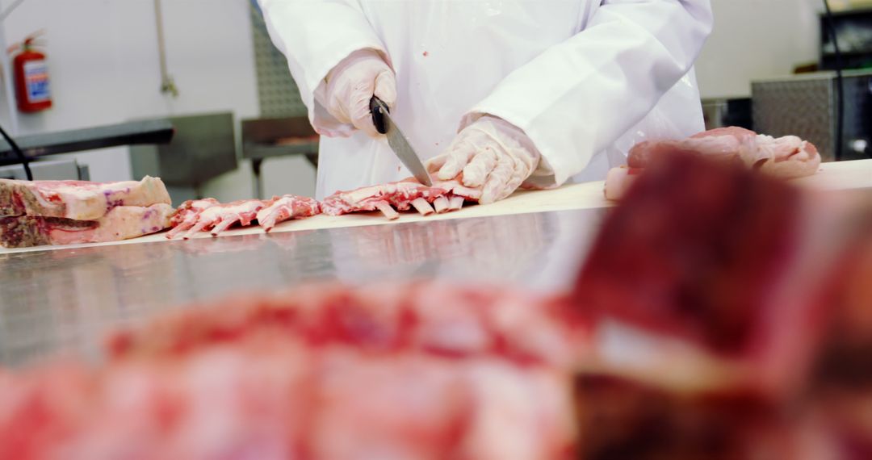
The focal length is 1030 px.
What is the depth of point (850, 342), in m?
0.667
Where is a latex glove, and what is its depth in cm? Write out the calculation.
Pixel: (488, 157)
Opposite edges: (427, 163), (538, 154)
Span in the image = √((538 − 427)² + (163 − 154)²) = 111 px
Physical span ≈ 17.2 cm
Distance from the camera = focal length × physical span / span in the image = 1030 × 17.2 / 111 = 159.6 cm
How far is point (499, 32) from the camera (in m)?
1.826
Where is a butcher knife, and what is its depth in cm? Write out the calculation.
Pixel: (398, 140)
Opposite edges: (370, 99), (428, 186)
Span in the image = √((428 − 370)² + (186 − 99)²) = 105 px
Physical span ≈ 17.0 cm
Distance from the camera = focal length × physical span / span in the image = 1030 × 17.0 / 105 = 166.8 cm
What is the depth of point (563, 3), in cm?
185.9
